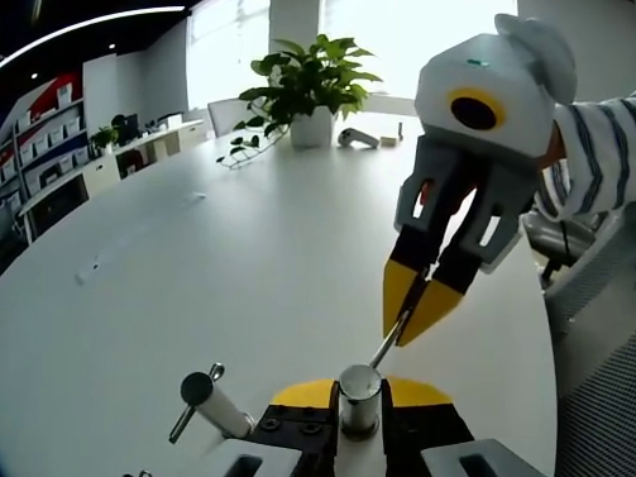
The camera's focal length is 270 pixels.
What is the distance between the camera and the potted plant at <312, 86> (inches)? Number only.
26.3
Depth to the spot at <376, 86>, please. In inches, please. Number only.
85.0
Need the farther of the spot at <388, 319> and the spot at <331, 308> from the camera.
spot at <331, 308>
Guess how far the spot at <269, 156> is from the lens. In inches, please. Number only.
28.7
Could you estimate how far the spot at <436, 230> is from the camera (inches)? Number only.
5.8
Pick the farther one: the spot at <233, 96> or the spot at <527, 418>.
spot at <233, 96>
